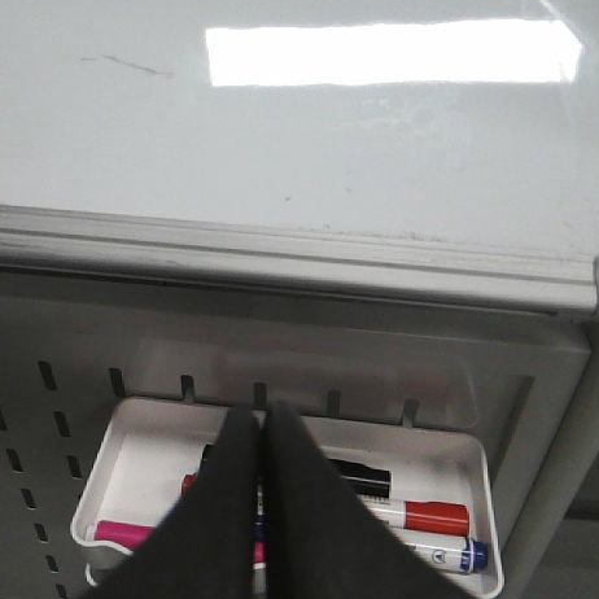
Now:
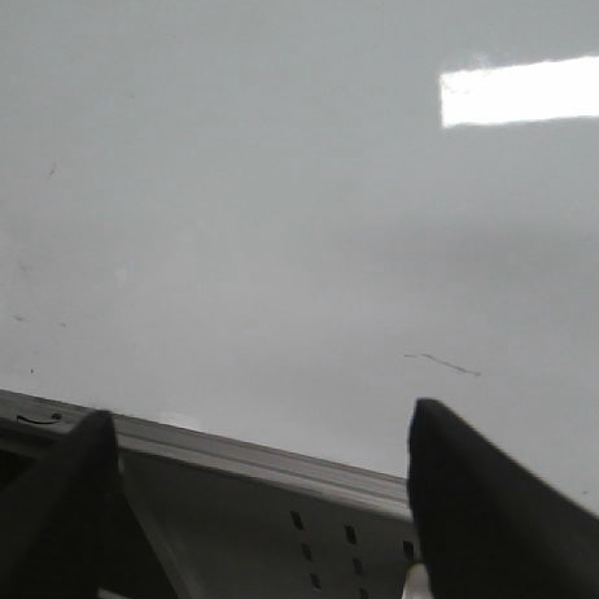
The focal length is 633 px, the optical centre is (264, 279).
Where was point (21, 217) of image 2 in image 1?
out of view
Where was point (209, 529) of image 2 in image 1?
out of view
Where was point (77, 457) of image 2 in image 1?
on the gripper
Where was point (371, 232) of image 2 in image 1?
out of view
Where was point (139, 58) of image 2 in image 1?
out of view
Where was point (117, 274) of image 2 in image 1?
out of view
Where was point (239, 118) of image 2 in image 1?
out of view
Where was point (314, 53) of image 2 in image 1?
out of view
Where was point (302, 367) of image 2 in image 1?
out of view
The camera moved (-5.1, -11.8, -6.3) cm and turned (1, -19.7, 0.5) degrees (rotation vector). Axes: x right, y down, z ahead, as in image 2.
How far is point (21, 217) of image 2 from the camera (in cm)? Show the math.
Same point in image 1: out of view, so can't triangulate
Depth by eye ~ 43.6 cm
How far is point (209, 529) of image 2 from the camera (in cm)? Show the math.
Same point in image 1: out of view, so can't triangulate
Depth by eye ~ 50.1 cm
